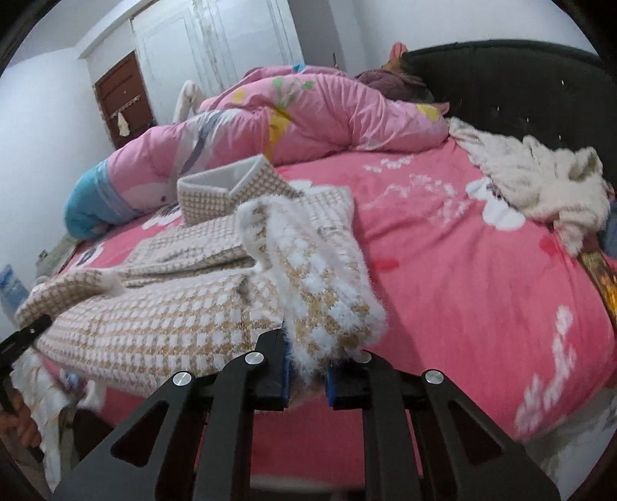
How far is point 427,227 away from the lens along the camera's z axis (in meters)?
0.323

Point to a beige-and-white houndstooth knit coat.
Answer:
(154,324)

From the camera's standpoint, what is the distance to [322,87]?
0.584 m

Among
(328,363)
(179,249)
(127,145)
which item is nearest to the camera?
(328,363)

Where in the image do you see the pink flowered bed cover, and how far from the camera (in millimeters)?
(462, 270), 246 millimeters

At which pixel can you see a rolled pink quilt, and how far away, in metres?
(308,108), 0.604 metres

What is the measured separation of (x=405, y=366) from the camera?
18.2 cm

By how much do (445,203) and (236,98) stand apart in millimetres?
678

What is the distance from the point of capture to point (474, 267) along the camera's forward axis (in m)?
0.245

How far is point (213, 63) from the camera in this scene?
157.8 cm

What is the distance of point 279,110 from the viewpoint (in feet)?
1.990

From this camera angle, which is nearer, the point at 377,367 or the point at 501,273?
the point at 377,367

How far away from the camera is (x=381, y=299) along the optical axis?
246 mm

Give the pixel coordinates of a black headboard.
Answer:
(521, 76)

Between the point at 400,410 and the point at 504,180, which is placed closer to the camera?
the point at 400,410

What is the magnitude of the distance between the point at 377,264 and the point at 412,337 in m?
0.111

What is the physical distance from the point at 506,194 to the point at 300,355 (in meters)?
0.482

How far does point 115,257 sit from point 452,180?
33.09 inches

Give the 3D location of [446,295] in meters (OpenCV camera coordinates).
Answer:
(0.153, 0.045, 0.225)

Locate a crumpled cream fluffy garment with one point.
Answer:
(540,181)

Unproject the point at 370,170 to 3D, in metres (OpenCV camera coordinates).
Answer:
(0.151, -0.198, 0.524)

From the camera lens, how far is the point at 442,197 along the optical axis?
38.0cm
